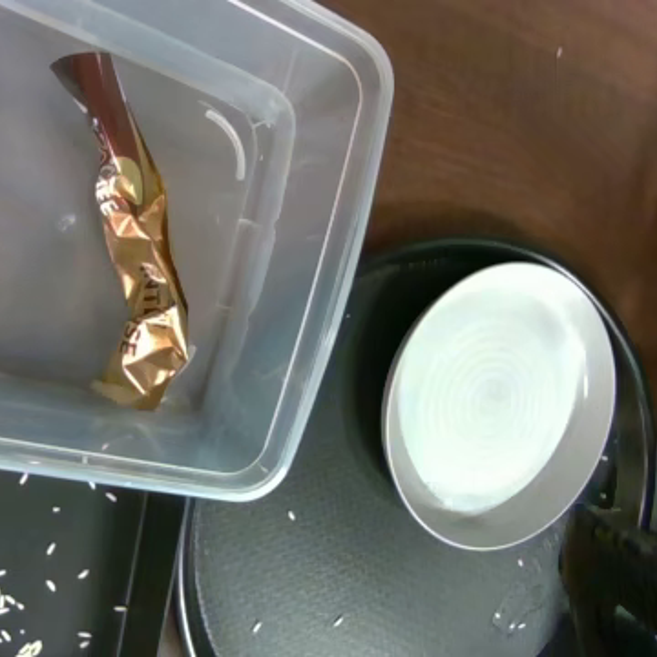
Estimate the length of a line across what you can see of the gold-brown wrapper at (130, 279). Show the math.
Physical size ≈ 15.7 cm
Edge pixels: (102, 53), (147, 408)
Size in pixels = sqrt((147 - 102)^2 + (408 - 53)^2) = 358 px
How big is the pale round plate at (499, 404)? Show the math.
Physical size ≈ 18.8 cm
Edge pixels: (499, 265), (499, 548)
Size in pixels = 548 - 265 = 283 px
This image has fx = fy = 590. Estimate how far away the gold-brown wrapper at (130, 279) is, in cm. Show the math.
Distance = focal length * physical size / size in pixels = 590 * 15.7 / 358 = 25.9 cm
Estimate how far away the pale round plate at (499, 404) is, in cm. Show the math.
Distance = focal length * physical size / size in pixels = 590 * 18.8 / 283 = 39.2 cm
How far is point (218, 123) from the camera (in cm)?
30.8
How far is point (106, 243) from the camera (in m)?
0.294
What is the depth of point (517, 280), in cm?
37.8
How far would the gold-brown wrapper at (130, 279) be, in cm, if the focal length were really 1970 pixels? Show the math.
Distance = focal length * physical size / size in pixels = 1970 * 15.7 / 358 = 86.4 cm
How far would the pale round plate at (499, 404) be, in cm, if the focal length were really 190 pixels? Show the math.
Distance = focal length * physical size / size in pixels = 190 * 18.8 / 283 = 12.6 cm
